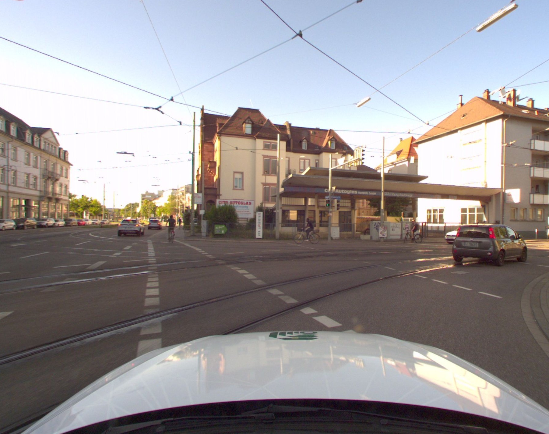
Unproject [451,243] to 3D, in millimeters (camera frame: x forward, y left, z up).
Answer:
(10791, -6707, -984)

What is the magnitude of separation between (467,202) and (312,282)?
33.4m

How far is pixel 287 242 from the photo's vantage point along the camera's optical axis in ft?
69.2

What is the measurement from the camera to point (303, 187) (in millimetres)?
23961

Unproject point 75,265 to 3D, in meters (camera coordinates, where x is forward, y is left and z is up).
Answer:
(9.62, 6.21, -1.51)

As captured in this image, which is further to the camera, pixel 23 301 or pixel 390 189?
pixel 390 189

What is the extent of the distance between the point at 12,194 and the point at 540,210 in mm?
72082

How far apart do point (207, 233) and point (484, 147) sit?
98.8 feet

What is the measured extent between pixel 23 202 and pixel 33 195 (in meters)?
1.98

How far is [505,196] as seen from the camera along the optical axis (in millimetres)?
28941

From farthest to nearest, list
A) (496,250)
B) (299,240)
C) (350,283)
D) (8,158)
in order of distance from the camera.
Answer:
1. (8,158)
2. (299,240)
3. (496,250)
4. (350,283)

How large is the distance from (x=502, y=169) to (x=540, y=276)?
1054 inches

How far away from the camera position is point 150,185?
201ft

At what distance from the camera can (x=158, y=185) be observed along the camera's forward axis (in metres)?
61.7

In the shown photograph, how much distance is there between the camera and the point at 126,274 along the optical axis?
8.24m

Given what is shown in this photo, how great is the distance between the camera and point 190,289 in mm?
6370

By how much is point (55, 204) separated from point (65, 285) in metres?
68.6

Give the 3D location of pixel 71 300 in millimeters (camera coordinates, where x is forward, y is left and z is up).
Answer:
(5471, 3617, -1466)

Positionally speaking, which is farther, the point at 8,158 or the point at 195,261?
the point at 8,158

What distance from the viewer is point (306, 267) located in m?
9.35

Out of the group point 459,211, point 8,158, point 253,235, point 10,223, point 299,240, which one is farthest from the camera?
point 8,158

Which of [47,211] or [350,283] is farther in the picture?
[47,211]

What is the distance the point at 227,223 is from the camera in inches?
968
